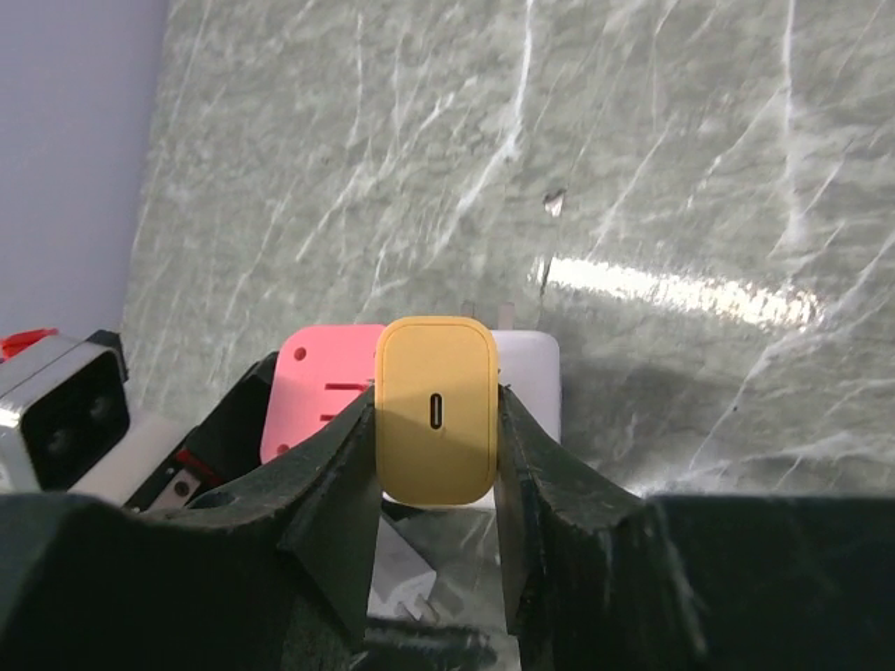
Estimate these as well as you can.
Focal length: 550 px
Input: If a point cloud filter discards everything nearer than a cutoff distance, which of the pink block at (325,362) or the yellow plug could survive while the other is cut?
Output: the pink block
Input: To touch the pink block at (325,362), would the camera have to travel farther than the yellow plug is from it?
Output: yes
